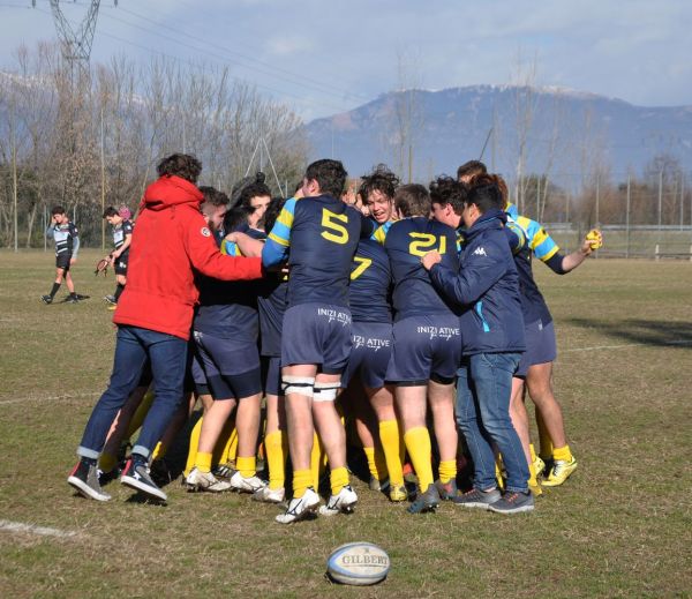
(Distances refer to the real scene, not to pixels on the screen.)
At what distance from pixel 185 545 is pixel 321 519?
0.95 m

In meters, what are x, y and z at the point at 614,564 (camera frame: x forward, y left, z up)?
(5.27, -1.47, -1.45)

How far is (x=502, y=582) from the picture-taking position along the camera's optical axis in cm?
499

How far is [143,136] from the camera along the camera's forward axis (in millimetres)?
67812

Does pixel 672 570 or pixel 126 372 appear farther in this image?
pixel 126 372

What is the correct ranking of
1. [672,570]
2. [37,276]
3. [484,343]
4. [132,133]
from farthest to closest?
[132,133], [37,276], [484,343], [672,570]

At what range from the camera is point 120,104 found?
6756cm

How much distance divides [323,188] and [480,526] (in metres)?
2.36

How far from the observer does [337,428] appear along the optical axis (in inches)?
245

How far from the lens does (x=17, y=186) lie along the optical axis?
60.8 meters

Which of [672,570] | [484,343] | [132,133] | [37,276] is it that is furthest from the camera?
[132,133]

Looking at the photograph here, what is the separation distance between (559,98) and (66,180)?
36.5 m

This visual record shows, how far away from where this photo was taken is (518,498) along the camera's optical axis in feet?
20.6

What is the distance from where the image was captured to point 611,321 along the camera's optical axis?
1859cm

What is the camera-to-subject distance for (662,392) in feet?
35.7

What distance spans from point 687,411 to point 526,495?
4177 millimetres

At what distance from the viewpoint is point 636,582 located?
5.03 meters

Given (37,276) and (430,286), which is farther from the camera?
(37,276)

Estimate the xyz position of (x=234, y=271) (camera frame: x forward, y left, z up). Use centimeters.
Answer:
(635, 73, 18)

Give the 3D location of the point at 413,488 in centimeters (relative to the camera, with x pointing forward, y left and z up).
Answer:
(698, -49, -137)

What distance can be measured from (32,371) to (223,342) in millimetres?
6048

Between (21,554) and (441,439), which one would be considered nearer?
(21,554)

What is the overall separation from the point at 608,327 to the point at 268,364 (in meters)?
11.9
